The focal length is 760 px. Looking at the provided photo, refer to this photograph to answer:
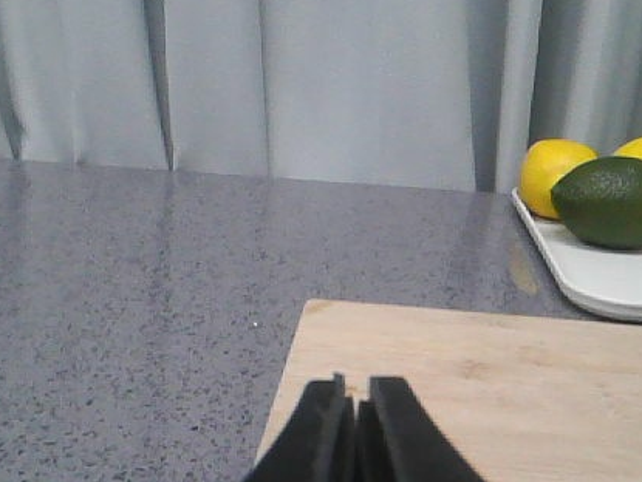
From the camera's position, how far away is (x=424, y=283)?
1.540 feet

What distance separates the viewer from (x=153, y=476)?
10.88 inches

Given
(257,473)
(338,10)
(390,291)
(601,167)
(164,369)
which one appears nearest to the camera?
(257,473)

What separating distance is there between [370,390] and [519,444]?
0.178 m

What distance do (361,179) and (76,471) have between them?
471 millimetres

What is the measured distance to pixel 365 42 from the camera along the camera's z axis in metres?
0.669

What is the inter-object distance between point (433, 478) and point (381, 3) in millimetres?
618

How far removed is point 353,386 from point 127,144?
0.464m

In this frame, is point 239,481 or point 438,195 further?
point 438,195

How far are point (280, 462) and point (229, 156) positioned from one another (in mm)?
627

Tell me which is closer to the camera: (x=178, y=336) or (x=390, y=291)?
(x=178, y=336)

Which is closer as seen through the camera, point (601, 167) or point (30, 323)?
point (30, 323)

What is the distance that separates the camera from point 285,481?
0.285 ft

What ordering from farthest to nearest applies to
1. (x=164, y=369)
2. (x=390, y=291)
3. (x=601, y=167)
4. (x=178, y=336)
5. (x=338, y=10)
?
(x=338, y=10) > (x=601, y=167) > (x=390, y=291) > (x=178, y=336) > (x=164, y=369)

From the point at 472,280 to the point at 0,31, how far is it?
47.5 cm

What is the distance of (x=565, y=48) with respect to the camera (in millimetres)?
686

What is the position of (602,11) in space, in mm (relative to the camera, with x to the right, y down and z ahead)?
(247, -202, 663)

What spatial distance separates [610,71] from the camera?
69.2 centimetres

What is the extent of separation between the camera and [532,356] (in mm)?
343

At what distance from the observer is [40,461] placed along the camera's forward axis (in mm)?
284

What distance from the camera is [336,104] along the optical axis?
68.9 centimetres

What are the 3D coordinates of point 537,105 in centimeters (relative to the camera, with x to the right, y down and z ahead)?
(20.3, -12.7, 70.5)

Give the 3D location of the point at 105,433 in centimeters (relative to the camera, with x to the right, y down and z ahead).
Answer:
(-8.4, 7.5, 30.1)
